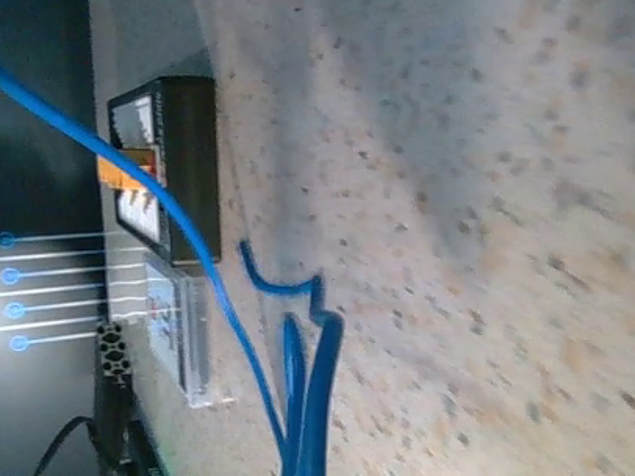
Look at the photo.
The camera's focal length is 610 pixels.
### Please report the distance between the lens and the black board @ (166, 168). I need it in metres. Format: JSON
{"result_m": 0.219}

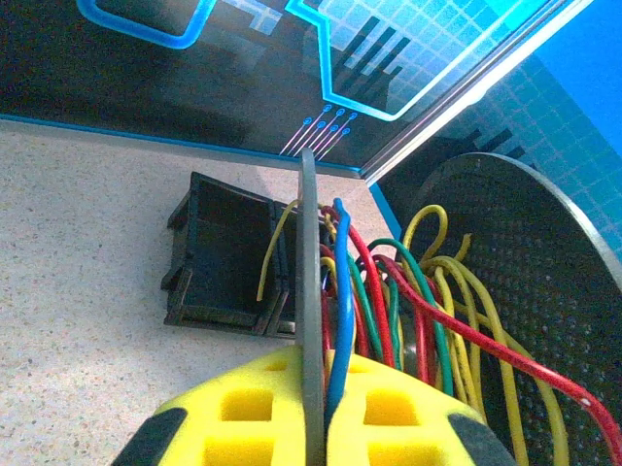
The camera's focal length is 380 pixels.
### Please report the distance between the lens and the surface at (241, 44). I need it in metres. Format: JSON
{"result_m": 0.499}

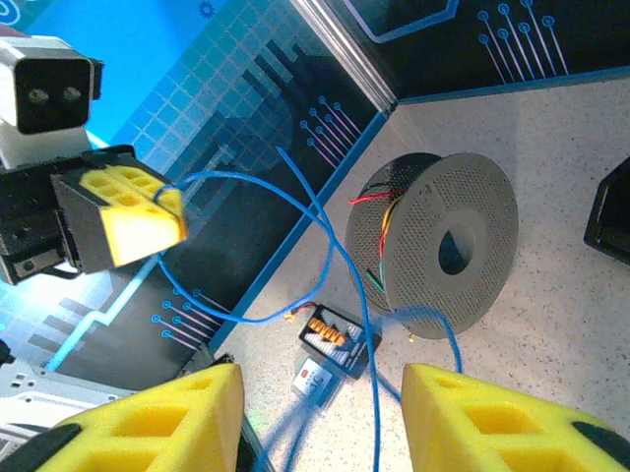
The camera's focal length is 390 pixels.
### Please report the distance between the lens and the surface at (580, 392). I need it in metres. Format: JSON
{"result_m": 0.344}

